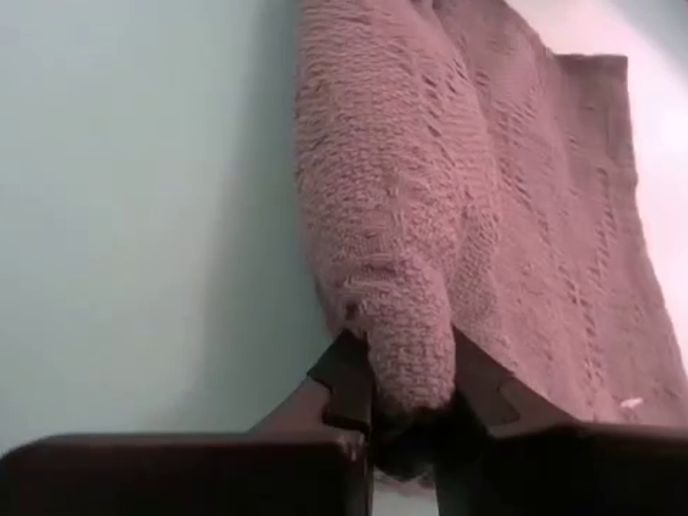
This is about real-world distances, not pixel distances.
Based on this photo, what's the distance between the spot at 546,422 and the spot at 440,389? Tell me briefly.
Straight line: 1.9 cm.
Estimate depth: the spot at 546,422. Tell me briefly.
About 6.0 cm.
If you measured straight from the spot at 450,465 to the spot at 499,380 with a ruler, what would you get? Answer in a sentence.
I'd say 1.6 cm.
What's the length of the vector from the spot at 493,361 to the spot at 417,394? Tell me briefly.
Estimated: 1.5 cm.
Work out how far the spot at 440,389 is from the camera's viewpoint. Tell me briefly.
Depth: 7.5 cm.
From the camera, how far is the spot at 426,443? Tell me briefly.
Close to 8.2 cm.
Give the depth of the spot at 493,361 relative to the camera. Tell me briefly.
Depth: 8.0 cm.
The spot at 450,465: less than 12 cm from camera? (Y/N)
Y
